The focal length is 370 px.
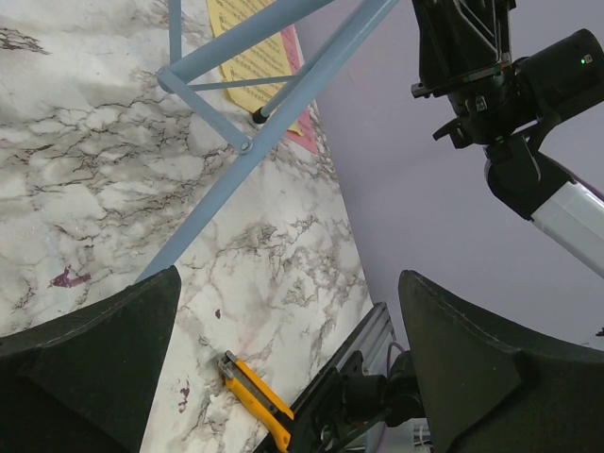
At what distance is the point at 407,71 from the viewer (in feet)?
2.353

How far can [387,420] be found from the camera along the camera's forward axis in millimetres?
480

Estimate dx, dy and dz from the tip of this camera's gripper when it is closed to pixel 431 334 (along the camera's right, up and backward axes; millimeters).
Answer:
(45, -12, 38)

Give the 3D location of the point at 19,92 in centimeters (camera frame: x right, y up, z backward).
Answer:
(-19.3, 9.4, -24.8)

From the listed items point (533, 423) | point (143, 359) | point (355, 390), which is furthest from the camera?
point (355, 390)

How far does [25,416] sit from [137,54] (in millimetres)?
367

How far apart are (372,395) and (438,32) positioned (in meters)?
0.435

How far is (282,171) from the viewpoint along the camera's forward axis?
56.0cm

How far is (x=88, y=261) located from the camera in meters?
0.262

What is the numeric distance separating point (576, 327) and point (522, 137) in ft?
1.665

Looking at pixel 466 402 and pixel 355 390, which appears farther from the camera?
pixel 355 390

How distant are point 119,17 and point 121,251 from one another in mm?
225

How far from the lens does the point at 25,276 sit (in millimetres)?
225

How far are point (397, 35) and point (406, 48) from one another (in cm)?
3.1

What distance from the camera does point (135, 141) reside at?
1.069 ft

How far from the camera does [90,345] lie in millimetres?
87

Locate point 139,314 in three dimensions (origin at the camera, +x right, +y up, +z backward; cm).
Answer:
(-5.1, -2.6, -11.3)

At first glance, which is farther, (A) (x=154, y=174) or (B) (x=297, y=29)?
(B) (x=297, y=29)

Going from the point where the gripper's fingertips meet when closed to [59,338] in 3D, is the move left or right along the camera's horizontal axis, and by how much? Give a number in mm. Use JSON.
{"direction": "left", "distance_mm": 47}

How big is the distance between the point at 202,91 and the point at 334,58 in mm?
248

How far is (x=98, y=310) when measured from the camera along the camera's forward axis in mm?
98

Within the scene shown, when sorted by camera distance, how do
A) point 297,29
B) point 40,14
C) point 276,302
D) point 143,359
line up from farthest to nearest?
point 297,29 → point 276,302 → point 40,14 → point 143,359

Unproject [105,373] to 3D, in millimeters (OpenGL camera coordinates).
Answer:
(-51, -36, -94)

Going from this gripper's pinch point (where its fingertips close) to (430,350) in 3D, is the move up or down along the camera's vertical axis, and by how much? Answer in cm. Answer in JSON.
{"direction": "down", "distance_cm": 1.8}

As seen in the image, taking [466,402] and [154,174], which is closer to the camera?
[466,402]

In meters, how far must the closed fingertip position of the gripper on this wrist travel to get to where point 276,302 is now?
0.322

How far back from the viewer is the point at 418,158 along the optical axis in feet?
2.415
